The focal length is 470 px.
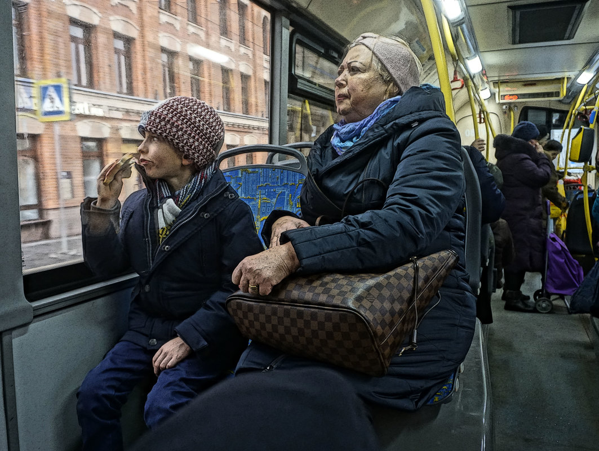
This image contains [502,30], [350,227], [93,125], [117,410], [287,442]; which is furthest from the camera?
[502,30]

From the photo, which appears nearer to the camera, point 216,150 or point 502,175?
point 216,150

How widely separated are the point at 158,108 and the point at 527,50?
670 cm

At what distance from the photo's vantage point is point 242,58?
2977 mm

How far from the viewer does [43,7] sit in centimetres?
165

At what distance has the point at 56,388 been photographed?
1648 mm

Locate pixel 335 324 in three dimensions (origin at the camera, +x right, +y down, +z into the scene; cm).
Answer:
(8, 21, 102)

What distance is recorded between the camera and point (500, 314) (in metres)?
4.46

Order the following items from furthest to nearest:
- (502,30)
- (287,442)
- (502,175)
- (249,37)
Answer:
(502,30) → (502,175) → (249,37) → (287,442)

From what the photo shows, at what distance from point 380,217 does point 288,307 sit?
1.02 ft

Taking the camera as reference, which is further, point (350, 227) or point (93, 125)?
point (93, 125)

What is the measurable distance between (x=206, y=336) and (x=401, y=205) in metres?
0.77

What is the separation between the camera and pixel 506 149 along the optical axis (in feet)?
14.1

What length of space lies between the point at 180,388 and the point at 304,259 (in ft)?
2.14

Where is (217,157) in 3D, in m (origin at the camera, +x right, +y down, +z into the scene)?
(-0.34, -0.28, 1.94)

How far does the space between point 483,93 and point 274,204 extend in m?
7.84

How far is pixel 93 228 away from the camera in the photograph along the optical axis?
1668mm

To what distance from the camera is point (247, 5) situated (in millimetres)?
2910

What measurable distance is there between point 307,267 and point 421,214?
32 cm

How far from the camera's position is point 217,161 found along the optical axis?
2086 mm

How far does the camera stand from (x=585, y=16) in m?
5.34

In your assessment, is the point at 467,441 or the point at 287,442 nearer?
the point at 287,442

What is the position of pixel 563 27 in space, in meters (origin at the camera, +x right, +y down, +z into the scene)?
(3.22, -2.41, 5.77)
